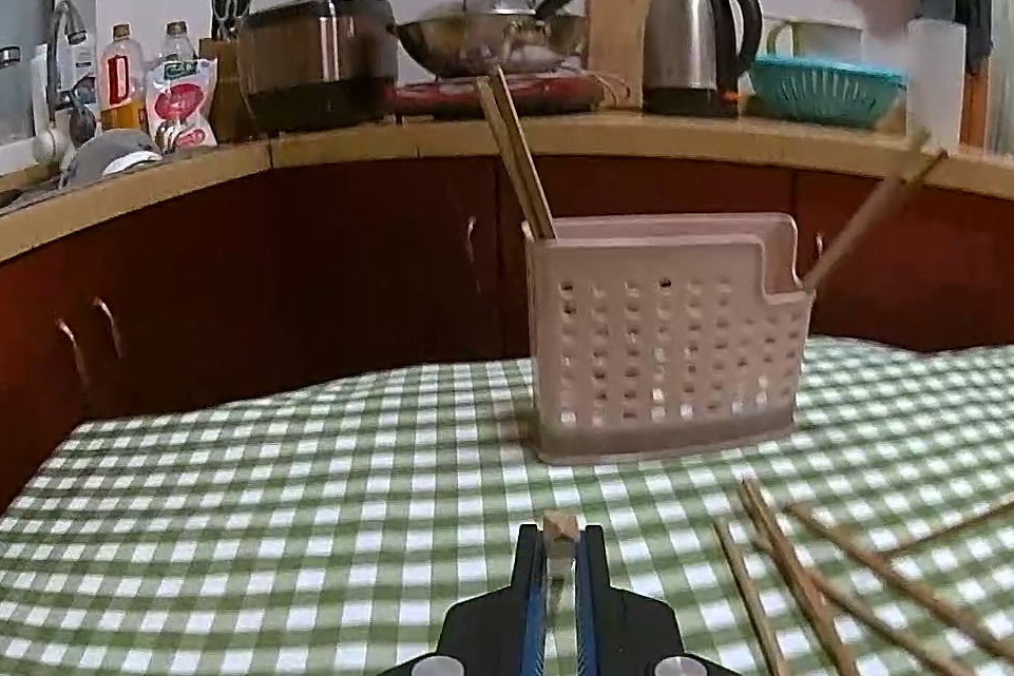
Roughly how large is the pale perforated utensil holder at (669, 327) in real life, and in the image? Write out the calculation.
Real span ≈ 15.5 cm
Edge pixels: (665, 215), (678, 451)
Span in pixels = √((678 − 665)² + (451 − 215)²) = 236 px
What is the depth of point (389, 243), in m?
0.857
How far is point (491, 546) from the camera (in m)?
0.344
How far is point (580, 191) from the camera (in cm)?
76.6
